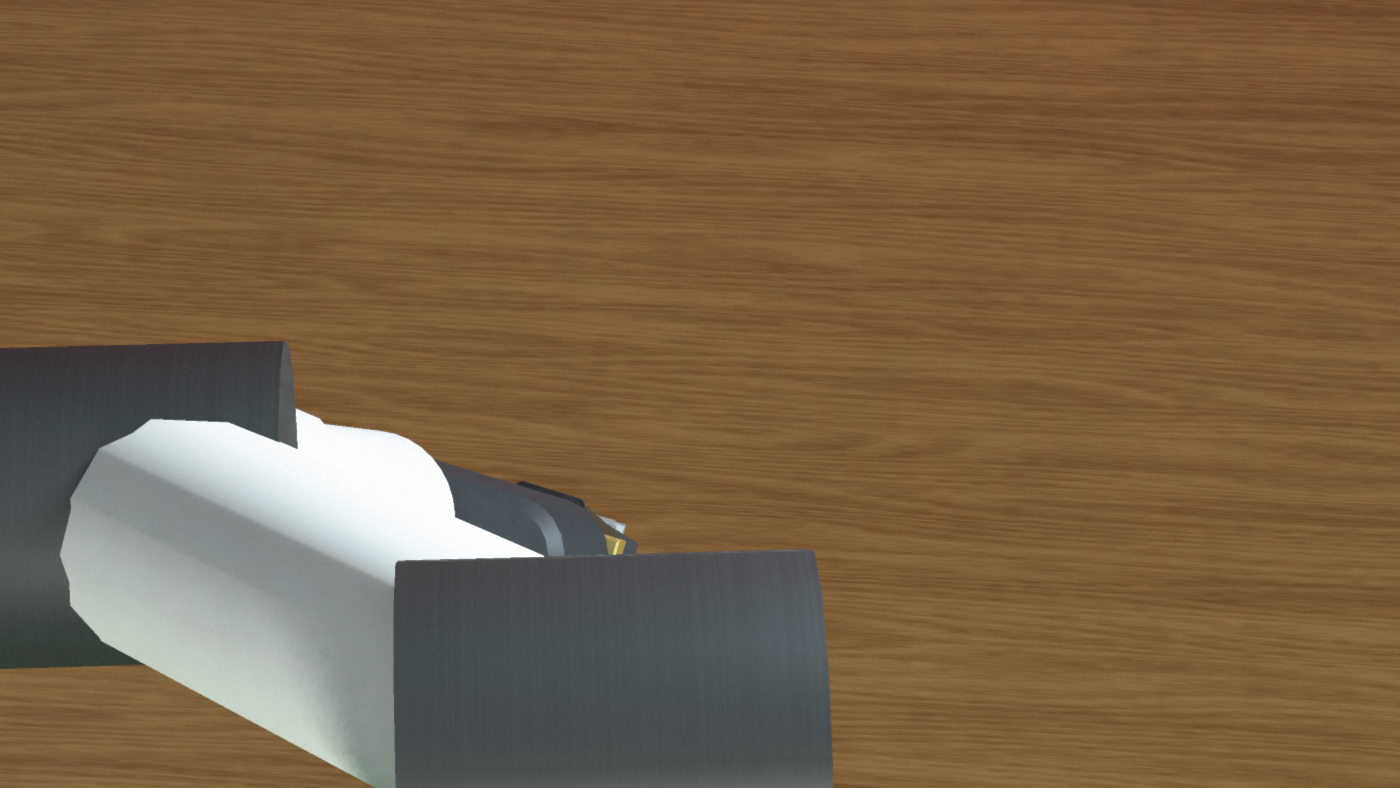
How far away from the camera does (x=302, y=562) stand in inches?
25.52

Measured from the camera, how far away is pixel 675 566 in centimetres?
60.7

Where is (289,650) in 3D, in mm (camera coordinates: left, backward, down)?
(72, -644, 45)

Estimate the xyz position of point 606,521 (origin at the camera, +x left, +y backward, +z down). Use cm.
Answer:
(2.5, -99.3, 3.5)

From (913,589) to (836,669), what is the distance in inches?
2.97

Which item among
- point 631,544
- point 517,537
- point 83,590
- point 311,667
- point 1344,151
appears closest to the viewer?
point 311,667

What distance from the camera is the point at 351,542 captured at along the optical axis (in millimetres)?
646

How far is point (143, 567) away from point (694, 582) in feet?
0.42

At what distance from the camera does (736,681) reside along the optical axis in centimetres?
58.8

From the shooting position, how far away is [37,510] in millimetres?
697

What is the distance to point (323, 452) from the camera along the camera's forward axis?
777mm

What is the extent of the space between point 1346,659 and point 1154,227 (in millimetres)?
352

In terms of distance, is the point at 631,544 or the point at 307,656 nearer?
the point at 307,656

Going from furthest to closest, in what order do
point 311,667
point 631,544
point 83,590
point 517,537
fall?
point 631,544 → point 517,537 → point 83,590 → point 311,667

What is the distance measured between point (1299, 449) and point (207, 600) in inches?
64.92

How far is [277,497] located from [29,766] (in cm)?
145.8

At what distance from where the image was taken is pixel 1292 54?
8.091 ft

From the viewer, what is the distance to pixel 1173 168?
239.6 centimetres

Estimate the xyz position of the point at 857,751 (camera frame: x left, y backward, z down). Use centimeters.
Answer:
(-9.0, -209.7, 20.5)

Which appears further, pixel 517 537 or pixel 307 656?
pixel 517 537

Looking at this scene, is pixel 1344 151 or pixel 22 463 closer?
pixel 22 463

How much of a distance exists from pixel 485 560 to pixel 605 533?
13.13 inches

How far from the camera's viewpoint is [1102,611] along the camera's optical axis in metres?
2.17
